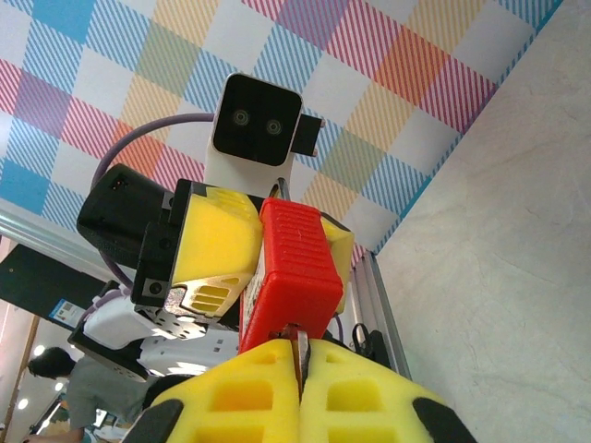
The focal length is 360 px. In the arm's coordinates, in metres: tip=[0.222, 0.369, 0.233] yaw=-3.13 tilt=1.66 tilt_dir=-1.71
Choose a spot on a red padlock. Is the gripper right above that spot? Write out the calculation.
Red padlock: pixel (294, 268)
Where the gripper would land: right of the picture
Error right in the picture ≈ 0.019 m (measured parallel to the ground, though from here the point appears left of the landing spot)
Error up in the picture ≈ 0.007 m
Picture right, in the arm's axes = (cos(yaw), sin(yaw)) = (cos(-3.13), sin(-3.13)) = (-1.000, -0.012)
Picture up, in the arm's axes = (-sin(yaw), cos(yaw)) = (0.012, -1.000)
Move = error right × picture right + error up × picture up = 0.019 × (-1.000, -0.012) + 0.007 × (0.012, -1.000) = (-0.019, -0.007) m
New position = tip + move = (0.222, 0.369) + (-0.019, -0.007) = (0.203, 0.362) m
Distance to move = √((-0.019)² + (-0.007)²) = 0.02025 m
Lined up (within 0.02 m)? 0.02025 ≥ 0.02, so no
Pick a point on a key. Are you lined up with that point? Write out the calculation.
Key: pixel (301, 344)
Where the gripper would land: right of the picture
Error right in the picture ≈ 0.008 m (measured parallel to the ground, though from here the point appears left of the landing spot)
Error up in the picture ≈ -0.006 m
Picture right, in the arm's axes = (cos(yaw), sin(yaw)) = (cos(-3.13), sin(-3.13)) = (-1.000, -0.012)
Picture up, in the arm's axes = (-sin(yaw), cos(yaw)) = (0.012, -1.000)
Move = error right × picture right + error up × picture up = 0.008 × (-1.000, -0.012) + (-0.006) × (0.012, -1.000) = (-0.008, 0.006) m
New position = tip + move = (0.222, 0.369) + (-0.008, 0.006) = (0.214, 0.375) m
Distance to move = √((-0.008)² + 0.006²) = 0.010 m
Lined up (within 0.02 m)? 0.010 < 0.02, so yes
